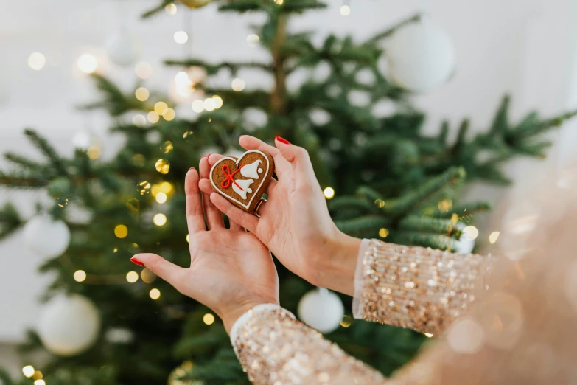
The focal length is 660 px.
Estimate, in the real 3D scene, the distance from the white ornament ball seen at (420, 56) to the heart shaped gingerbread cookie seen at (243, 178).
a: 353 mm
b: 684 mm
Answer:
a
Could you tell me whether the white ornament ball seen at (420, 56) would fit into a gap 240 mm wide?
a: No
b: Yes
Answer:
b
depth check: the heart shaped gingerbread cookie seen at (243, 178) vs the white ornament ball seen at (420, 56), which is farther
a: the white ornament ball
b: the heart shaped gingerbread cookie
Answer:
a
